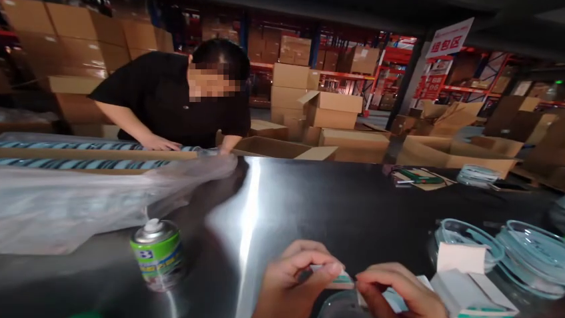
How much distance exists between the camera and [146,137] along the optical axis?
0.90 meters

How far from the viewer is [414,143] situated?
165.3 cm

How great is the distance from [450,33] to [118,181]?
504.0cm

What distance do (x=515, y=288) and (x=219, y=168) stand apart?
0.92 metres

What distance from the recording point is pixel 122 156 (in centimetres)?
78.7

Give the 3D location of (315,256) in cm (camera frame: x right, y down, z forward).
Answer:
(3.9, 14.4, 23.6)

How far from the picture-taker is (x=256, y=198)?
11.939ft

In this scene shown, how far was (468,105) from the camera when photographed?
3.31 m

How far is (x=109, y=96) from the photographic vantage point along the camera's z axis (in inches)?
32.20

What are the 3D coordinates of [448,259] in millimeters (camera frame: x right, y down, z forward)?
(350, 280, 403)

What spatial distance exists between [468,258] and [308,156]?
55.75 inches

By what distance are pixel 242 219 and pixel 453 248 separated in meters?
3.22

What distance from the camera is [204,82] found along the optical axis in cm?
74.2

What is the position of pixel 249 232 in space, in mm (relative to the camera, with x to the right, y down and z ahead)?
(-460, 1423, 3212)

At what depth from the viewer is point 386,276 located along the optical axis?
0.21 meters

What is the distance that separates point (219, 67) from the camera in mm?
714
